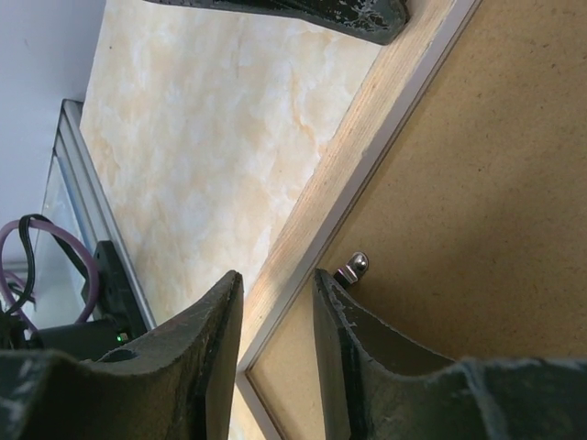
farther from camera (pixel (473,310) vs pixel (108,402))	pixel (473,310)
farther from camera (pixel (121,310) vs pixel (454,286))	pixel (121,310)
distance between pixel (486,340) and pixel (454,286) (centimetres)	1.7
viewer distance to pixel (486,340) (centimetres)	10.8
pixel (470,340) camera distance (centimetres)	11.2
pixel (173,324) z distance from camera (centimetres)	9.2
